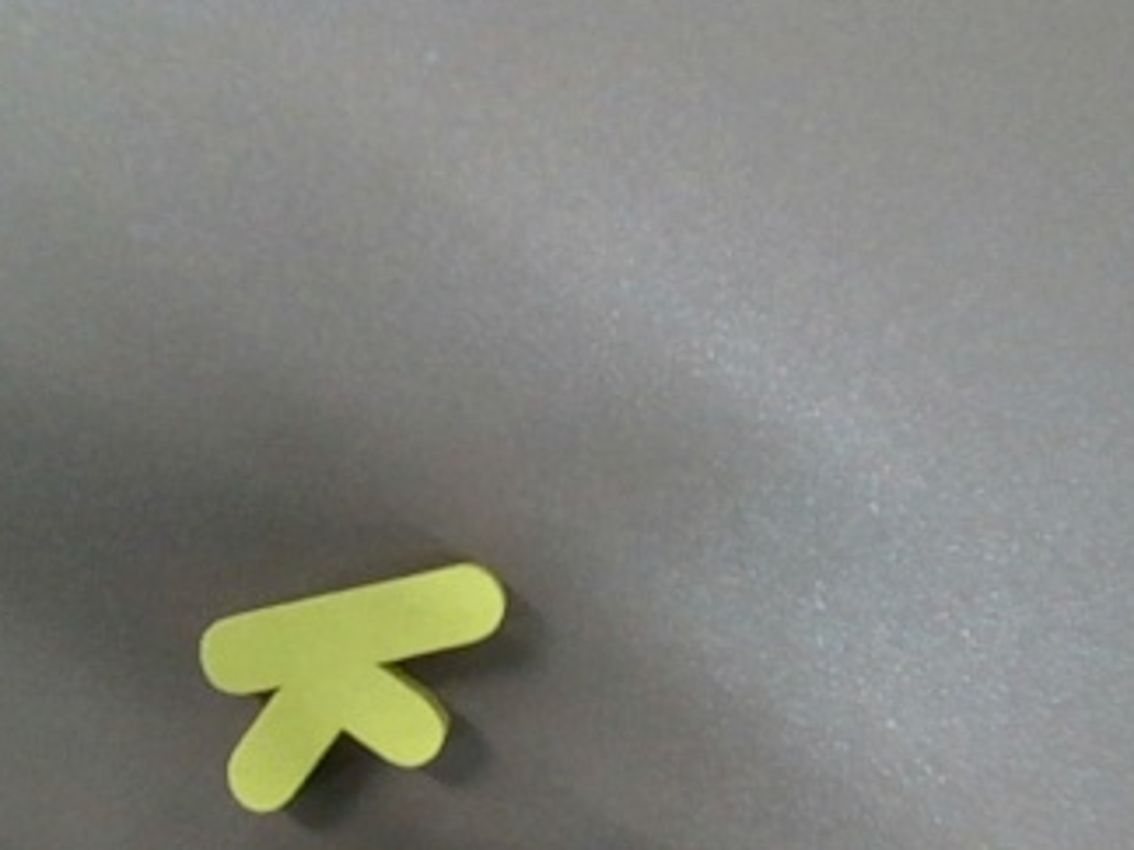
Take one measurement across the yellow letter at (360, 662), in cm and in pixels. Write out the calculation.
Real size ~ 1.9 cm
Opposite edges: (343, 588), (383, 762)
Size in pixels = sqrt((383 - 343)**2 + (762 - 588)**2) = 179 px
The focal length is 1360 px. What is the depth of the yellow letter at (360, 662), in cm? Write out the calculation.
Depth = focal length * real size / size in pixels = 1360 * 1.9 / 179 = 14.4 cm
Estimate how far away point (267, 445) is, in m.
0.152
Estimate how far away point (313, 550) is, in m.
0.153
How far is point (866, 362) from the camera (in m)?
0.155
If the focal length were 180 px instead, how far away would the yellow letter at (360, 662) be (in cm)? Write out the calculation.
Depth = focal length * real size / size in pixels = 180 * 1.9 / 179 = 1.9 cm
